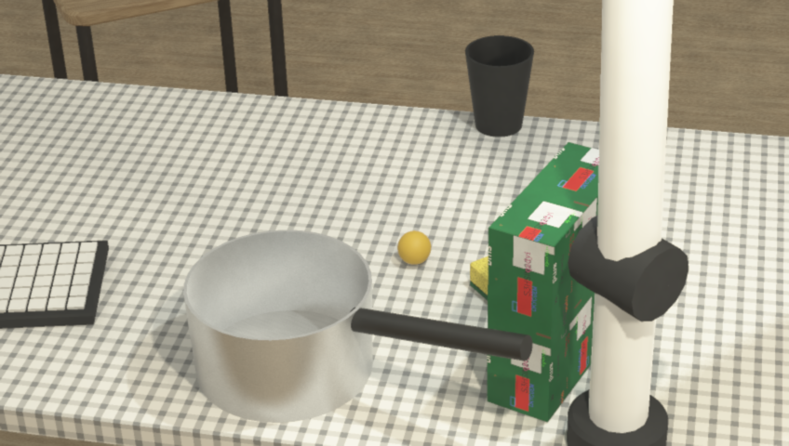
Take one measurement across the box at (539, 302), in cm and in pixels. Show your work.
Real size ≈ 22.3 cm
Edge pixels: (535, 418), (545, 166)
Size in the image = √((545 - 535)² + (418 - 166)²) = 252 px
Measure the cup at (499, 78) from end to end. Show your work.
Real size ≈ 11.7 cm
Edge pixels: (499, 35), (499, 137)
Size in the image = 137 - 35 = 102 px
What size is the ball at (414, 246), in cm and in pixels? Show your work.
Real size ≈ 3.3 cm
Edge pixels: (402, 259), (425, 236)
Size in the image = √((425 - 402)² + (259 - 236)²) = 33 px
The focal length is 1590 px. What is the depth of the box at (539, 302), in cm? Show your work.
Distance from the camera = focal length × real size / size in the image = 1590 × 22.3 / 252 = 140.7 cm
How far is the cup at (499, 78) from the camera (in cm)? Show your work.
Distance from the camera = focal length × real size / size in the image = 1590 × 11.7 / 102 = 182.4 cm
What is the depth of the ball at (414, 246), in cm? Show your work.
Distance from the camera = focal length × real size / size in the image = 1590 × 3.3 / 33 = 159.0 cm
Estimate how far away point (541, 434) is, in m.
1.392
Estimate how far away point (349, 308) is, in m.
1.511
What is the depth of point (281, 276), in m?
1.525
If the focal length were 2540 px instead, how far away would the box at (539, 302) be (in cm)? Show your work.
Distance from the camera = focal length × real size / size in the image = 2540 × 22.3 / 252 = 224.8 cm
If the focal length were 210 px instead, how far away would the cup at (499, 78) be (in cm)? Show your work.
Distance from the camera = focal length × real size / size in the image = 210 × 11.7 / 102 = 24.1 cm
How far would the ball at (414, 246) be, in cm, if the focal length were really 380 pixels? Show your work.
Distance from the camera = focal length × real size / size in the image = 380 × 3.3 / 33 = 38.0 cm
